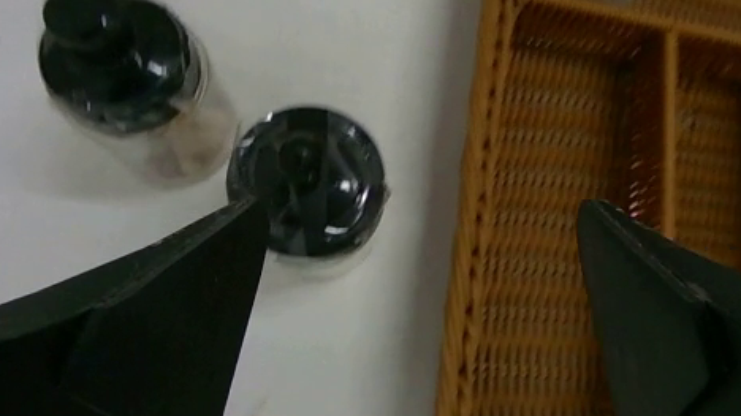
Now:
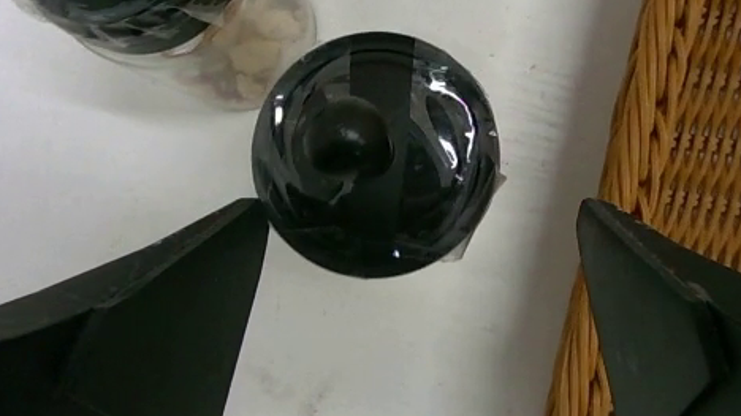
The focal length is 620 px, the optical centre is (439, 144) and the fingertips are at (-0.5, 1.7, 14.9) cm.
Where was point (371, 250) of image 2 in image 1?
[311, 238]
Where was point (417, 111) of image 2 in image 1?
[333, 150]
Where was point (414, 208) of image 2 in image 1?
[335, 210]
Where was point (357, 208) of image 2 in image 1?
[299, 212]
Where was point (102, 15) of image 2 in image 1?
[114, 105]
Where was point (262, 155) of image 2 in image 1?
[234, 185]
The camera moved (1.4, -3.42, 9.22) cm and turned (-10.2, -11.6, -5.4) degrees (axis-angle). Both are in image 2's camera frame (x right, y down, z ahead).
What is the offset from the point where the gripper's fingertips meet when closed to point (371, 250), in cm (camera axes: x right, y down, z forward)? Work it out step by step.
Match in image 1: (311, 238)
Lens distortion: small
With the camera's turn undone = (311, 238) rotated by (10.2, 11.6, 5.4) degrees = (436, 120)
Disparity in y = 120 − 250 = -130 px
Pixels from centre = 120 − 144 = -24 px
Depth = (focal length × move down − pixels from centre × move ahead) / disparity = (620 × (-3.42) − (-24) × 9.22) / (-130) = (-2120.4 − (-221.28)) / (-130) = -1899.12 / (-130) = 14.6 cm
Right of the camera = (x − centre x) × depth / focal length = (371 − 439) × 14.6 / 620 = -1.6 cm
Down from the camera = (y − centre y) × depth / focal length = (250 − 144) × 14.6 / 620 = 2.5 cm
Offset = (right, down, depth) − fingertips = (-1.6, 2.5, 14.6) − (-0.5, 1.7, 14.9) = (-1.1, 0.8, -0.3) cm
Between the fingers? yes
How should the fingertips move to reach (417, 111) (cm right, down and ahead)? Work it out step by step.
Match in image 1: (333, 150)
Lens distortion: small
With the camera's turn undone = (333, 150) rotated by (10.2, 11.6, 5.4) degrees = (464, 35)
Disparity in y = 35 − 111 = -76 px
Pixels from centre = 35 − 144 = -109 px
Depth = (focal length × move down − pixels from centre × move ahead) / disparity = (620 × (-3.42) − (-109) × 9.22) / (-76) = (-2120.4 − (-1004.98)) / (-76) = -1115.42 / (-76) = 14.7 cm
Right of the camera = (x − centre x) × depth / focal length = (417 − 439) × 14.7 / 620 = -0.5 cm
Down from the camera = (y − centre y) × depth / focal length = (111 − 144) × 14.7 / 620 = -0.8 cm
Offset = (right, down, depth) − fingertips = (-0.5, -0.8, 14.7) − (-0.5, 1.7, 14.9) = (0.0, -2.5, -0.2) cm
Between the fingers? no
